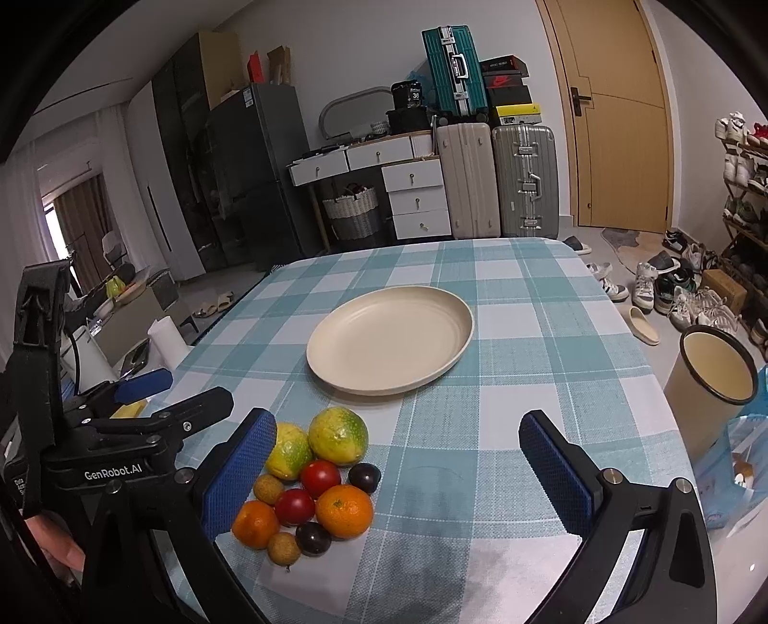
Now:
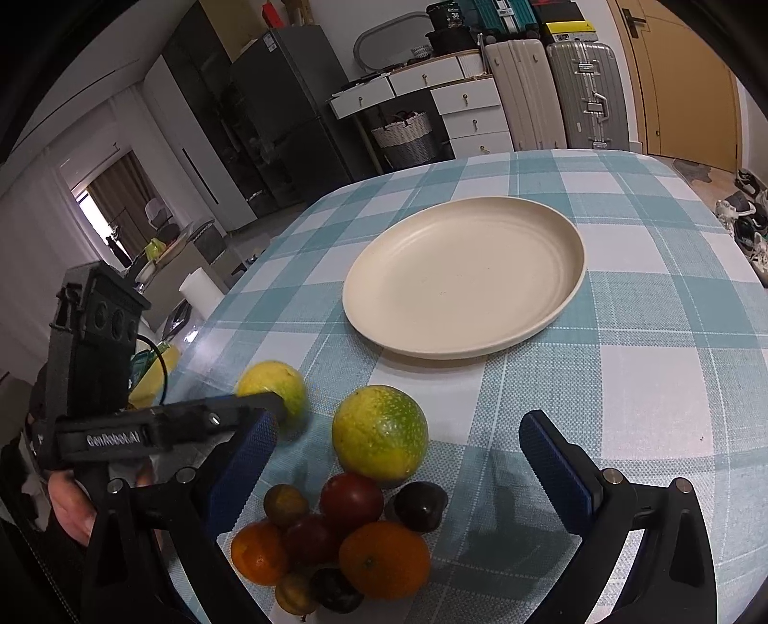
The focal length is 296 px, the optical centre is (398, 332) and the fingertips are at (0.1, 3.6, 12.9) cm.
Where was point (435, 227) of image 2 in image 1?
[375, 307]
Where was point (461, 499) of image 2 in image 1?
[389, 476]
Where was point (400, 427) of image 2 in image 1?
[354, 428]
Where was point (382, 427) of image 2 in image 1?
[344, 428]
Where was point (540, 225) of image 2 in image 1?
[448, 307]
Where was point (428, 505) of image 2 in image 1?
[370, 475]
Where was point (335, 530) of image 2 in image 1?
[311, 495]
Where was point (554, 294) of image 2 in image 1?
[451, 354]
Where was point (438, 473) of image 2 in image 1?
[374, 462]
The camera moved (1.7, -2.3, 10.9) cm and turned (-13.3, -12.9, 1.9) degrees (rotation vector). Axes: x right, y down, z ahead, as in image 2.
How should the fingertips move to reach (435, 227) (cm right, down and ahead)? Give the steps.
Same point in image 1: (375, 307)
Lens distortion: small
Without the rotation = (375, 307) rotated by (13.3, 12.9, -1.9) degrees = (441, 234)
Disparity in y = 234 − 227 = 7 px, too small to triangulate
Depth ≈ 31.4 cm
Right of the camera ≈ 4.2 cm
Down from the camera ≈ -11.7 cm
From the fingertips = (right, down, depth) − fingertips = (4.2, -11.7, 31.4) − (0.1, 3.6, 12.9) = (4.1, -15.3, 18.5) cm
If I closed now, would that point be between the fingertips? no
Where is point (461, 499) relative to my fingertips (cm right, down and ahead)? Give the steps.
Same point in image 1: (389, 476)
Lens distortion: noticeable, but triangulation still works here
Without the rotation = (389, 476) rotated by (13.3, 12.9, -1.9) degrees = (458, 399)
Disparity in y = 399 − 499 = -100 px
Pixels from centre = 399 − 332 = 67 px
Depth = (focal length × move down − pixels from centre × move ahead) / disparity = (296 × (-2.3) − 67 × 10.9) / (-100) = (-680.8 − 730.3) / (-100) = -1411.1 / (-100) = 14.1 cm
Right of the camera ≈ 3.5 cm
Down from the camera ≈ 9.2 cm
From the fingertips = (right, down, depth) − fingertips = (3.5, 9.2, 14.1) − (0.1, 3.6, 12.9) = (3.4, 5.6, 1.2) cm
If I closed now, would that point be between the fingertips? no
